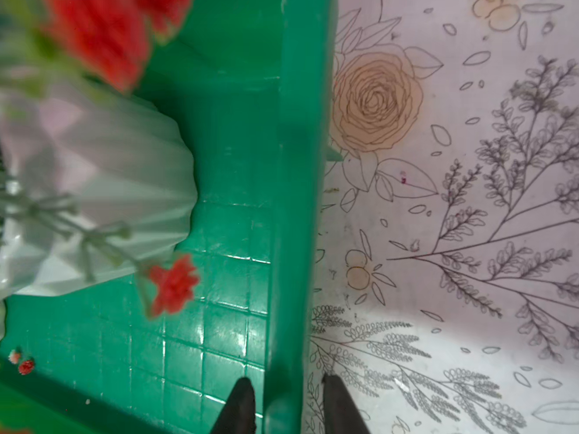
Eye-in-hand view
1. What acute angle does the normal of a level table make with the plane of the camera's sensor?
about 69°
